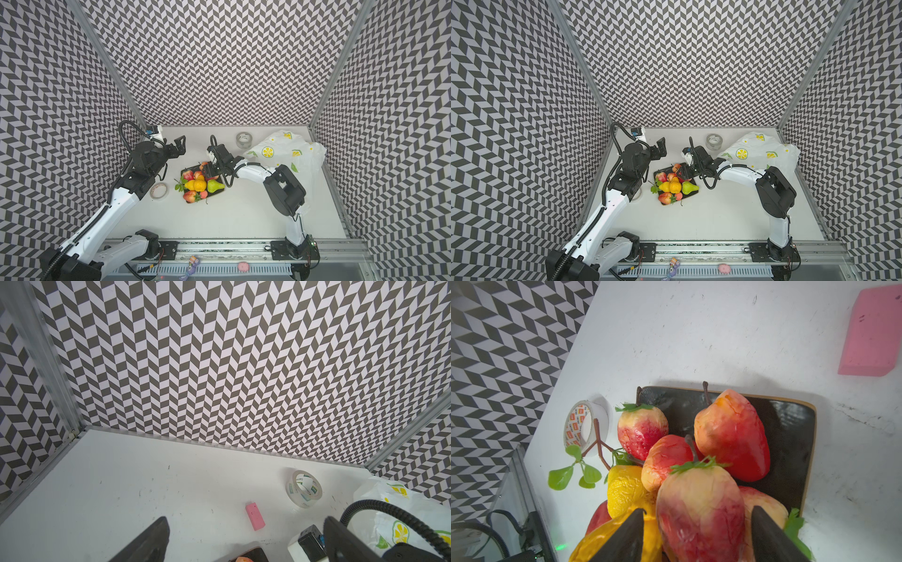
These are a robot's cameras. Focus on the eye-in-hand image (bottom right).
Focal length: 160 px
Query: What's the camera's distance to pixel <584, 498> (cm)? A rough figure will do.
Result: About 27 centimetres.
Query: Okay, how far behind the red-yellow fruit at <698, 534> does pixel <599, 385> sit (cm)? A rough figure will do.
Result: Pixel <599, 385> is 22 centimetres farther back.
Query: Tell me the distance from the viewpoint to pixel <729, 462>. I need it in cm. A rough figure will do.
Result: Depth: 12 centimetres.
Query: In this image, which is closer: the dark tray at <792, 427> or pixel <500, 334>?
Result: Should be the dark tray at <792, 427>.
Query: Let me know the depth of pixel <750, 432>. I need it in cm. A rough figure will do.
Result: 11 centimetres from the camera.
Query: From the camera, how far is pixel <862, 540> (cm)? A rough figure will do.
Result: It's 11 centimetres away.
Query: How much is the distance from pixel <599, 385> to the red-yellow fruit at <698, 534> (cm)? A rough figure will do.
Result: Best guess: 31 centimetres.
